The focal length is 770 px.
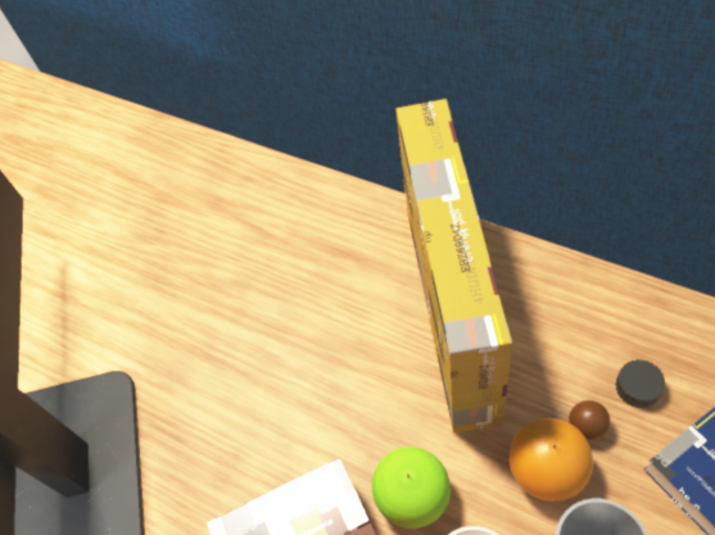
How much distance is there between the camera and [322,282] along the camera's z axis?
3.024ft

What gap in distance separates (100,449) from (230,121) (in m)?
0.82

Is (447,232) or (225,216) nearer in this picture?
(447,232)

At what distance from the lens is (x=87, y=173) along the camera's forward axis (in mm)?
1060

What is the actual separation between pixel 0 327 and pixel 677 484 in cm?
67.1

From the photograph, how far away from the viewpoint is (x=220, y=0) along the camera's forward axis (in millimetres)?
1205

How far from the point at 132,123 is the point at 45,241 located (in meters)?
0.22

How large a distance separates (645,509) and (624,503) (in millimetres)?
19

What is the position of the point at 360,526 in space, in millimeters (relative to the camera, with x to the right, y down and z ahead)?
(2, 235, 697)

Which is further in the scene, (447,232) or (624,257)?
(624,257)

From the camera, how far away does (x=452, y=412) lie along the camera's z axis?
754 mm

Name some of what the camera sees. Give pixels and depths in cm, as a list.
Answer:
- ball (591,418): 75.8 cm
- cap (639,384): 78.9 cm
- box (297,524): 70.0 cm

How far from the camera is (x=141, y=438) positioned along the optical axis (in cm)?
84.4

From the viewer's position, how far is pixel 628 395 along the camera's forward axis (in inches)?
30.99

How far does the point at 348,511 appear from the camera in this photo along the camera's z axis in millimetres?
701

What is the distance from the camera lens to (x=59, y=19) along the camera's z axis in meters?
1.49

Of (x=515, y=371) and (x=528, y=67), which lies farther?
(x=528, y=67)

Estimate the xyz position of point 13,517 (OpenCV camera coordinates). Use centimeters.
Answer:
(-31.3, 22.8, 69.1)
